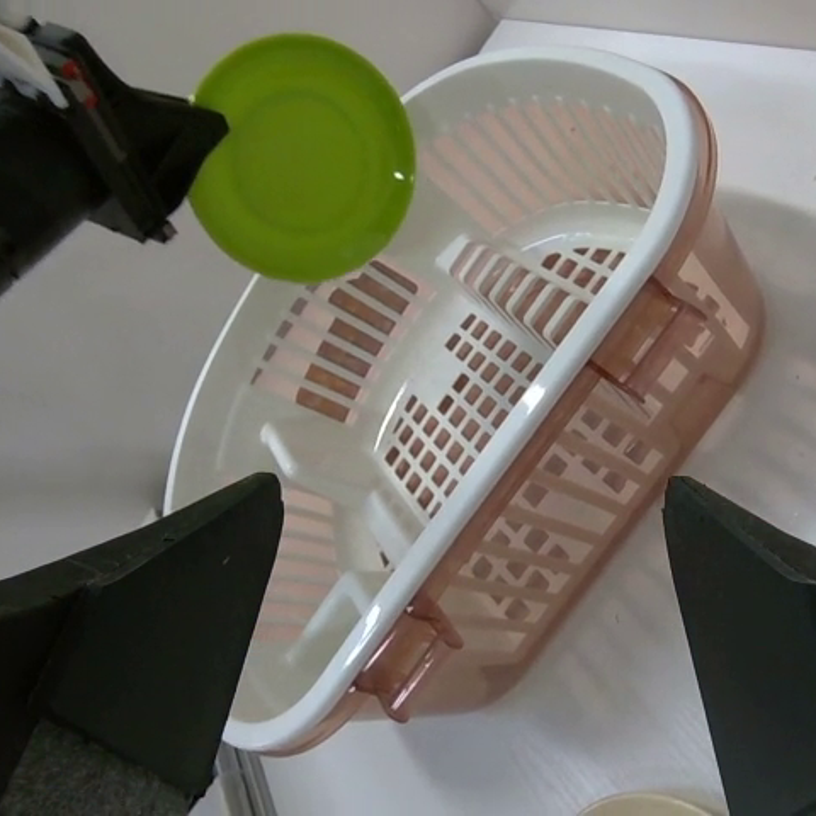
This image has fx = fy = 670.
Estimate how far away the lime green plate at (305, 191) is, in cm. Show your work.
True size ≈ 14.8 cm
Edge pixels: (299, 281), (307, 36)
Size in the image = √((307 - 299)² + (281 - 36)²) = 245 px
Distance = focal length · true size / size in the image = 670 · 14.8 / 245 = 40.5 cm
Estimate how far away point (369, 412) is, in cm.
59.0
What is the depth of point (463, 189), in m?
0.521
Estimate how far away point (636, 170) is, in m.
0.406
